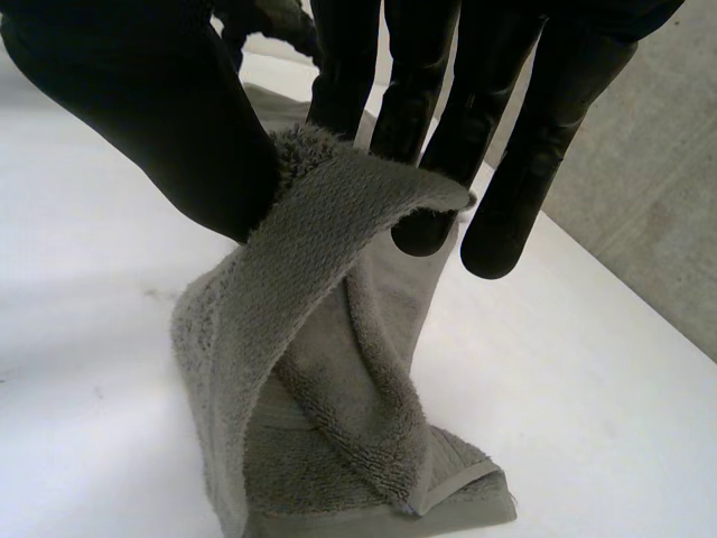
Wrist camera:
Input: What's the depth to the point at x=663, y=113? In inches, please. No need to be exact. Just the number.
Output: 25
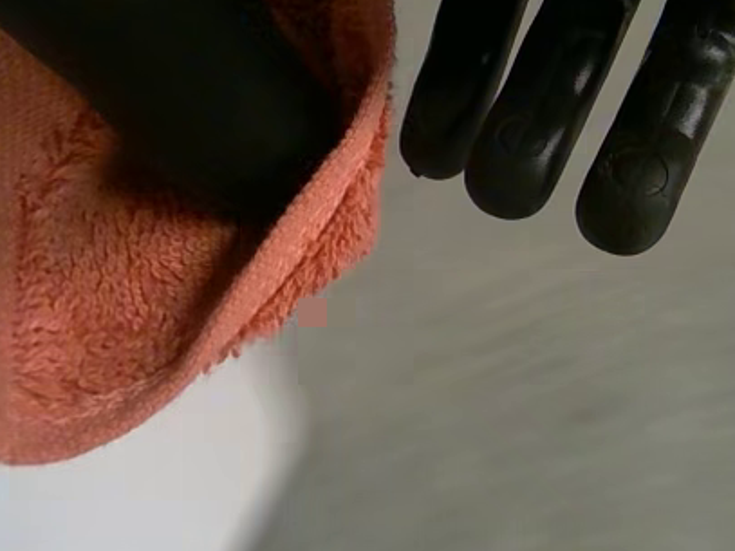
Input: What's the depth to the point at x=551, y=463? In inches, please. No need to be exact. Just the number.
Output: 24
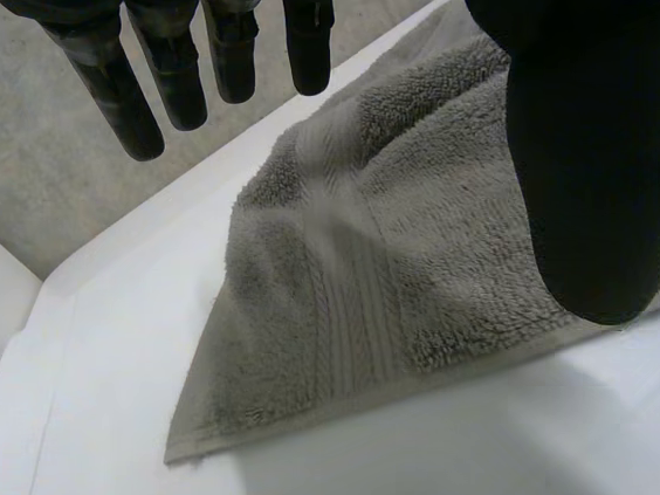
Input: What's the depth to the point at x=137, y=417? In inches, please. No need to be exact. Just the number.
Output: 8
